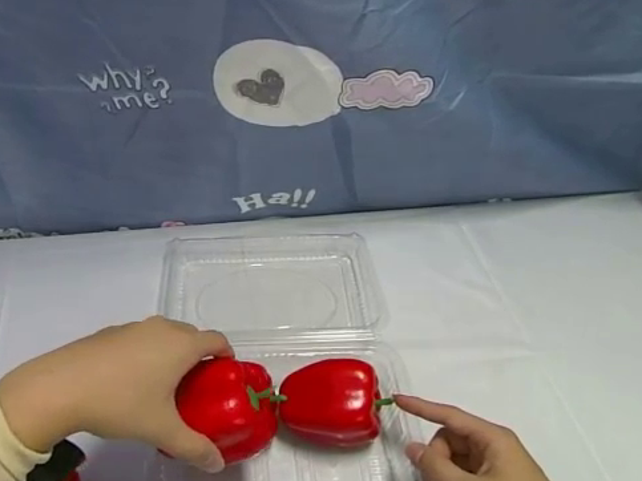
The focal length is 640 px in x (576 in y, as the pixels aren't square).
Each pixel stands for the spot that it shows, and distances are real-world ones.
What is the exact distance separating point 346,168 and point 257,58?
0.20 m

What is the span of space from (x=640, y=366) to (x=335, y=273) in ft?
1.02

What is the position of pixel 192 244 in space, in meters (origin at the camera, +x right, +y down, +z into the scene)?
(-0.151, 0.004, 0.731)

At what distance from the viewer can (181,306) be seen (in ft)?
2.23

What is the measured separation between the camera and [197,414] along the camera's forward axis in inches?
17.53

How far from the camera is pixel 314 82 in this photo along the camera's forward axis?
1.892ft

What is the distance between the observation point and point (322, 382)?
57.7 cm

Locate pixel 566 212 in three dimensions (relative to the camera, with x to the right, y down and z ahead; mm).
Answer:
(306, -43, 848)

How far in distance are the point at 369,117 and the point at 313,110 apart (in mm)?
58

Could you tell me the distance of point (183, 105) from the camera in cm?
60.3

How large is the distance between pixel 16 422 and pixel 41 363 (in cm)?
4.0

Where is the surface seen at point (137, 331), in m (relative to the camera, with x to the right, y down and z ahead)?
(-0.123, 0.067, 0.423)

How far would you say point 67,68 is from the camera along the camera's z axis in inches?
21.63

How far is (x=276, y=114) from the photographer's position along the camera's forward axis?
0.62 m

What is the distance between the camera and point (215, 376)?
462 millimetres

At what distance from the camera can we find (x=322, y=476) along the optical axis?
58.2cm
